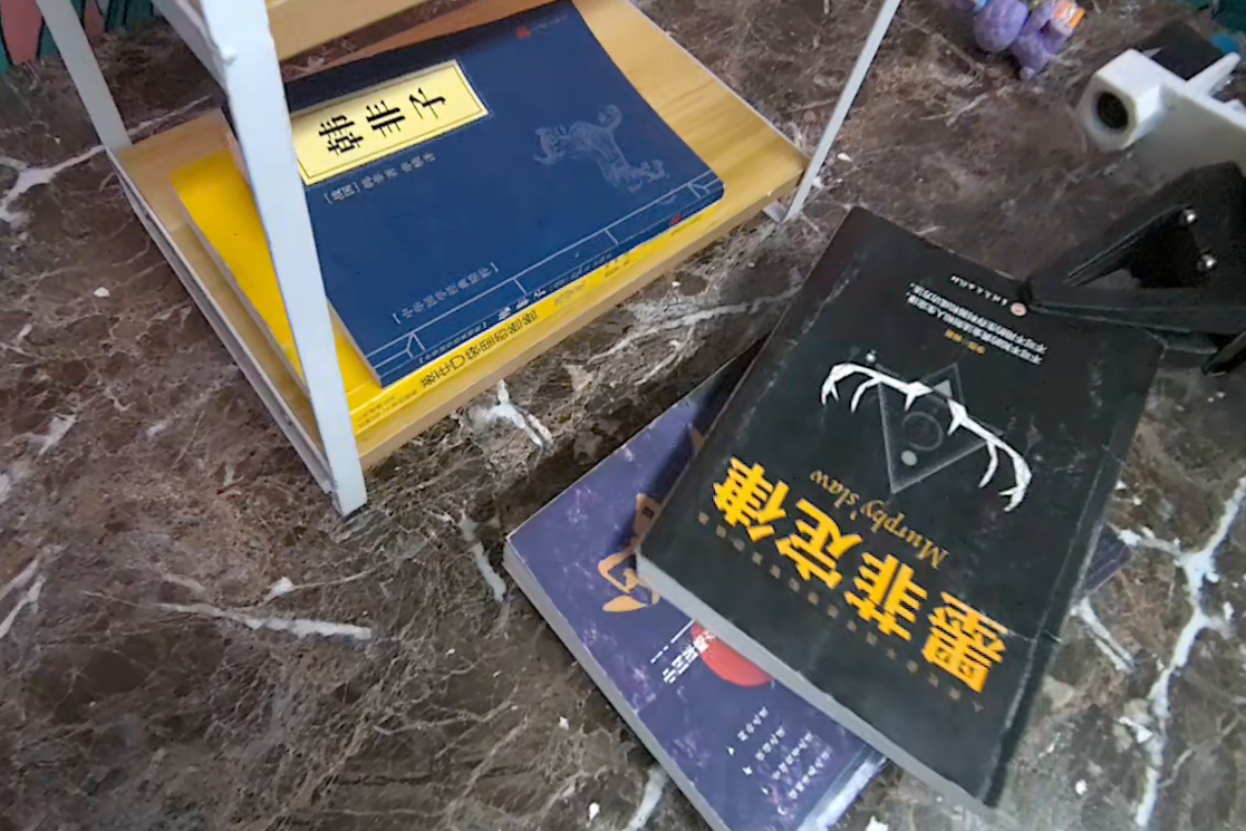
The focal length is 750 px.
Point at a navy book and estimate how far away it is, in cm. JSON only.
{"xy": [493, 164], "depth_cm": 33.5}
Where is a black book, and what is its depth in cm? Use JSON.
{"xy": [888, 504], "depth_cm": 29.3}
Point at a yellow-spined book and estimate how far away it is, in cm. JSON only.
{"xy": [211, 183], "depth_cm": 32.7}
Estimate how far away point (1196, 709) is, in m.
0.32
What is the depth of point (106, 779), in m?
0.27
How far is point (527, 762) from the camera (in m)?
0.29
